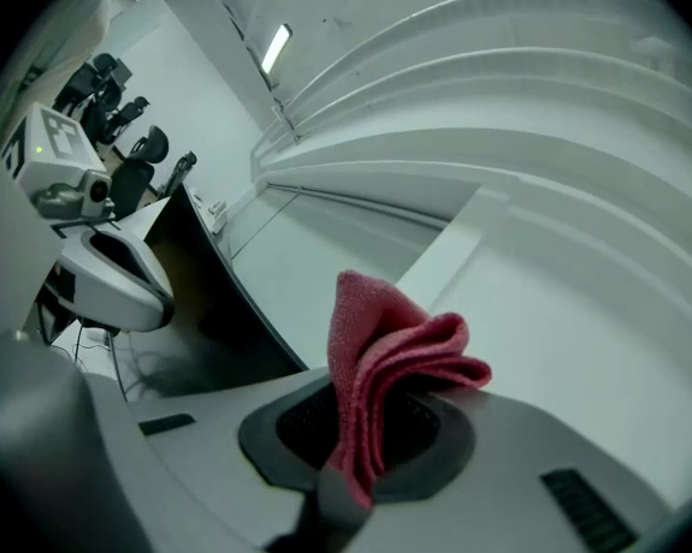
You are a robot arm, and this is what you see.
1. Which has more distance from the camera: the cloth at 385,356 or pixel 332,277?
pixel 332,277
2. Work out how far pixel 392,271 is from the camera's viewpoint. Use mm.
approx. 678 millimeters
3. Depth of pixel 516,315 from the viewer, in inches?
approx. 9.6 inches
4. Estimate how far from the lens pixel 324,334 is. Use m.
approx. 0.672 meters
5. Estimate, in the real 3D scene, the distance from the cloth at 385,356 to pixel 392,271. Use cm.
approx. 61.6 centimeters
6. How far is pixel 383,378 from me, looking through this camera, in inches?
approx. 3.3 inches
